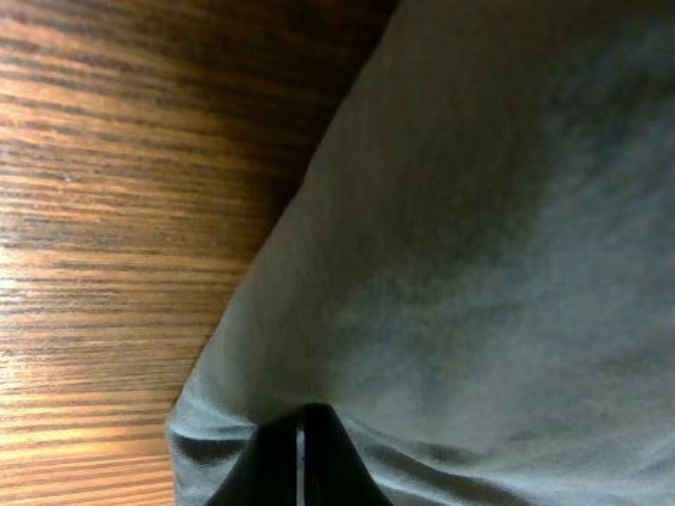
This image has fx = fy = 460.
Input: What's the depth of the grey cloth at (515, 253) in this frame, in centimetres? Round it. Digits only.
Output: 8
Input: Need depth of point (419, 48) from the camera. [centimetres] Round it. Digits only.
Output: 6
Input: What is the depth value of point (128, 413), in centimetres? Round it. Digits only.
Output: 9
